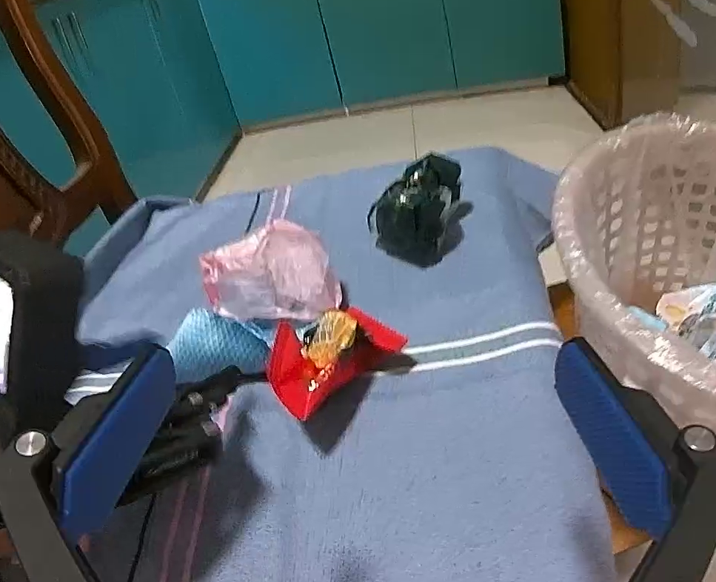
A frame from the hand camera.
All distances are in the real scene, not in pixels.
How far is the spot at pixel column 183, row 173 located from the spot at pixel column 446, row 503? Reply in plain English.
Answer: The straight-line distance between the spot at pixel column 183, row 173 and the spot at pixel column 446, row 503 is 1265 mm.
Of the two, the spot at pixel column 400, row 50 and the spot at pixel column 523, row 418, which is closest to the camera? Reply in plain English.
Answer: Checking the spot at pixel column 400, row 50 against the spot at pixel column 523, row 418, the one with less depth is the spot at pixel column 523, row 418.
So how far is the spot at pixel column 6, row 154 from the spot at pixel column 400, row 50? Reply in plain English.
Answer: The actual distance between the spot at pixel column 6, row 154 and the spot at pixel column 400, row 50 is close to 1380 mm.
